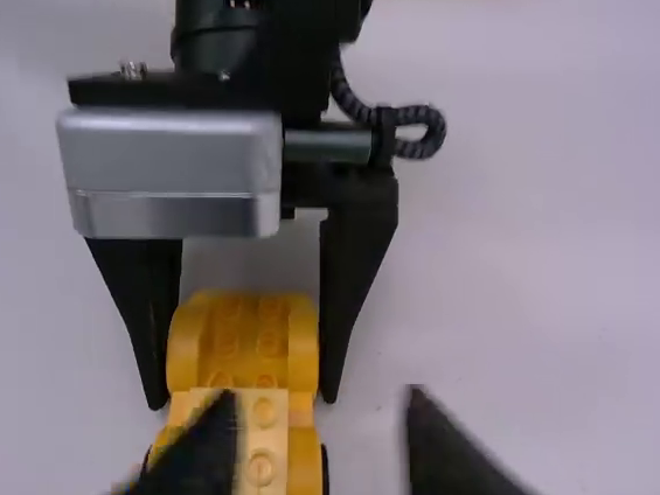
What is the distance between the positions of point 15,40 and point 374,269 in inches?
12.12

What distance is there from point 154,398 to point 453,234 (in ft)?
0.542

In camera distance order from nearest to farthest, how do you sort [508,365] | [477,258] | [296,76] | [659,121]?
[296,76] → [508,365] → [477,258] → [659,121]

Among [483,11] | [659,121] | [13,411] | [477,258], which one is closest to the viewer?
[13,411]

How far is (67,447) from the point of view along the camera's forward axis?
6.65 inches

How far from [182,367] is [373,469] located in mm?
83

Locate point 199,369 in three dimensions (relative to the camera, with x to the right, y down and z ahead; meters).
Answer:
(-0.047, 0.044, 0.164)

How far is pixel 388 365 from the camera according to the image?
20.1 cm

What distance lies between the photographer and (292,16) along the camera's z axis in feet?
0.363

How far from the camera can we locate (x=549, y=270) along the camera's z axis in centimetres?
24.0

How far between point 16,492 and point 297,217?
0.163 meters

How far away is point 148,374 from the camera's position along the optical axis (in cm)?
16.3

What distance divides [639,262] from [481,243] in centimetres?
8.8

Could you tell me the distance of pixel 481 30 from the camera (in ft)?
1.204

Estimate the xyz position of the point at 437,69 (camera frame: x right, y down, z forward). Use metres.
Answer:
(0.077, -0.128, 0.330)

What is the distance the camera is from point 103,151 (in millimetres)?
87

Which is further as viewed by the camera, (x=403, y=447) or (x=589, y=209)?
(x=589, y=209)

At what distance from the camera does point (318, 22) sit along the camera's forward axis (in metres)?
0.113

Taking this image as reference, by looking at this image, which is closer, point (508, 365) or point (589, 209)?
point (508, 365)

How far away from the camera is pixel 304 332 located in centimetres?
16.9

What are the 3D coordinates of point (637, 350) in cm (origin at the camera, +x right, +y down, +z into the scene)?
(14.5, 4.9, 21.8)

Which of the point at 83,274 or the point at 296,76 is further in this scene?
the point at 83,274

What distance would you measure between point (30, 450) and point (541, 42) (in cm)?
41.9
